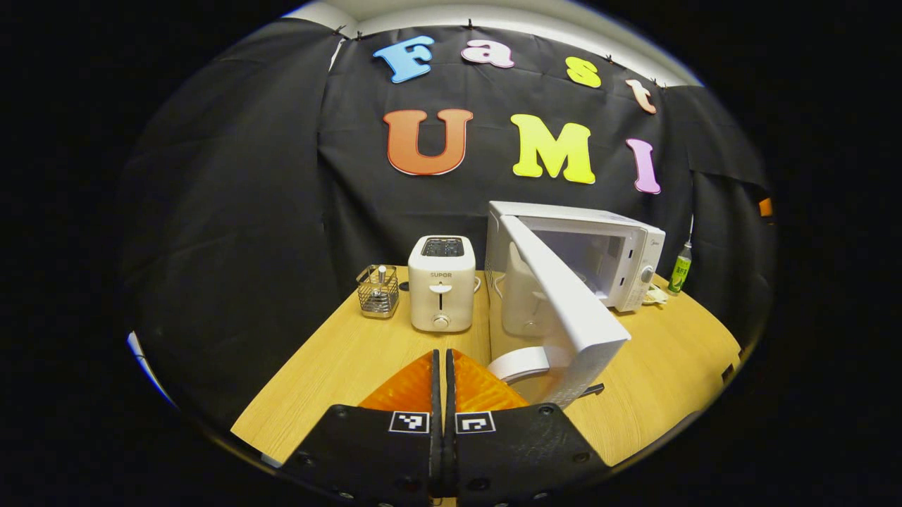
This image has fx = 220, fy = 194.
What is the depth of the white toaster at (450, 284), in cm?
39.6
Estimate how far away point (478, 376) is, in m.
0.105
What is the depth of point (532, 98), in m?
0.635
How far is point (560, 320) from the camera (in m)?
0.109
